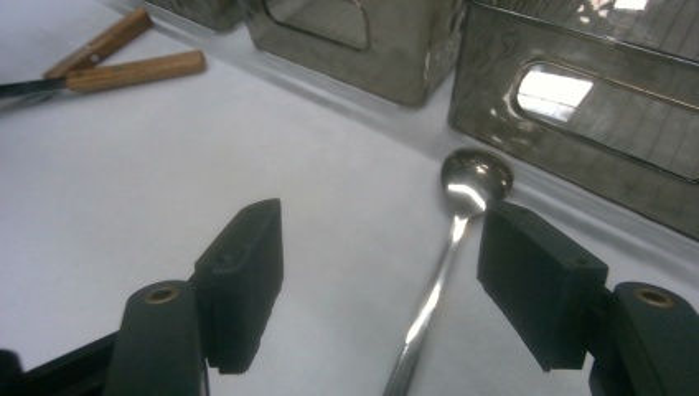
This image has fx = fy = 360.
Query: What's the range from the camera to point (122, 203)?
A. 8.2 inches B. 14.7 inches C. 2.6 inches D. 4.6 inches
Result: A. 8.2 inches
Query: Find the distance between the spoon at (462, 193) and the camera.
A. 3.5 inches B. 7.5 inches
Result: B. 7.5 inches
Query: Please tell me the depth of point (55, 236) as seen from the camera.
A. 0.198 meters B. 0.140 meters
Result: A. 0.198 meters
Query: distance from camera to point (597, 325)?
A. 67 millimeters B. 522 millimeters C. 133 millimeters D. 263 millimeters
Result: A. 67 millimeters
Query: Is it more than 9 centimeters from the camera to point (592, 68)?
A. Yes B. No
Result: A. Yes
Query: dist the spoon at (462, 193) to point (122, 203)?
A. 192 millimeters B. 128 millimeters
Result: A. 192 millimeters
